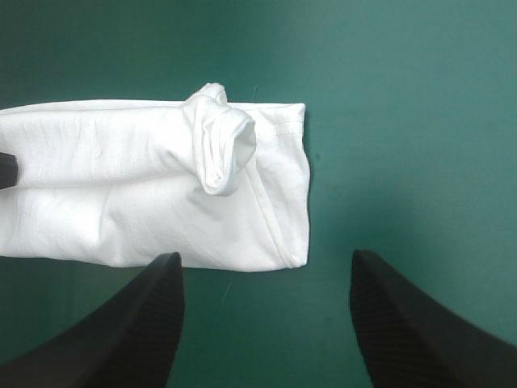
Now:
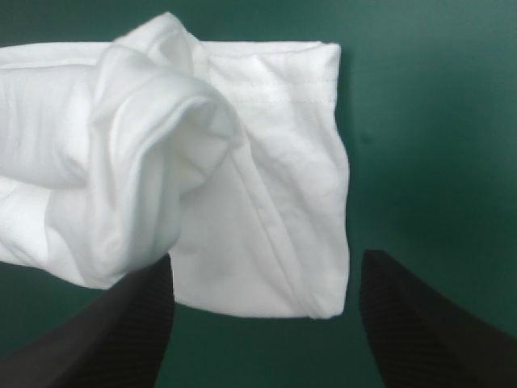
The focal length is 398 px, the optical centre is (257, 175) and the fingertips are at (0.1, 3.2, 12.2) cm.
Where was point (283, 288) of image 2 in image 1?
[272, 249]
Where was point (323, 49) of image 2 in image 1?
[296, 105]
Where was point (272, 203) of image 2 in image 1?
[266, 194]
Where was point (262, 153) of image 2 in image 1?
[259, 162]
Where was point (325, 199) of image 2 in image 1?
[296, 191]
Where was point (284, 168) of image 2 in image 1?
[271, 173]
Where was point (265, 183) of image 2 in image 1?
[262, 182]
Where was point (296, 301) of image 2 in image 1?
[280, 257]
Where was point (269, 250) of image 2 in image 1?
[264, 224]
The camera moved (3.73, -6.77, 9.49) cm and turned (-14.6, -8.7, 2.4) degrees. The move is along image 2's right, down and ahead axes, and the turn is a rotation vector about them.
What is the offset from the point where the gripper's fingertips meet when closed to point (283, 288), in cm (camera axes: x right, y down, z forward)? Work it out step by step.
In image 1: (272, 249)
Lens distortion: small
Without the rotation = (272, 249) rotated by (14.6, 8.7, -2.4) degrees = (334, 145)
Parallax in y = 145 − 288 = -143 px
Pixels from centre = 145 − 175 = -30 px
Depth = (focal length × move down − pixels from centre × move ahead) ÷ parallax = (398 × (-6.77) − (-30) × 9.49) ÷ (-143) = (-2694.46 − (-284.7)) ÷ (-143) = -2409.76 ÷ (-143) = 16.9 cm
Right of the camera = (x − centre x) × depth ÷ focal length = (283 − 257) × 16.9 ÷ 398 = 1.1 cm
Down from the camera = (y − centre y) × depth ÷ focal length = (288 − 175) × 16.9 ÷ 398 = 4.8 cm
Offset = (right, down, depth) − fingertips = (1.1, 4.8, 16.9) − (0.1, 3.2, 12.2) = (1.0, 1.6, 4.7) cm
Between the fingers? no
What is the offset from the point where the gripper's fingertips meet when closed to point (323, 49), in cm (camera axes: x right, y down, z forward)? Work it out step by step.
In image 1: (296, 105)
Lens distortion: small
Without the rotation = (296, 105) rotated by (14.6, 8.7, -2.4) degrees = (359, -14)
Parallax in y = -14 − 49 = -63 px
Pixels from centre = -14 − 175 = -189 px
Depth = (focal length × move down − pixels from centre × move ahead) ÷ parallax = (398 × (-6.77) − (-189) × 9.49) ÷ (-63) = (-2694.46 − (-1793.61)) ÷ (-63) = -900.85 ÷ (-63) = 14.3 cm
Right of the camera = (x − centre x) × depth ÷ focal length = (323 − 257) × 14.3 ÷ 398 = 2.4 cm
Down from the camera = (y − centre y) × depth ÷ focal length = (49 − 175) × 14.3 ÷ 398 = -4.5 cm
Offset = (right, down, depth) − fingertips = (2.4, -4.5, 14.3) − (0.1, 3.2, 12.2) = (2.3, -7.7, 2.1) cm
Between the fingers? no
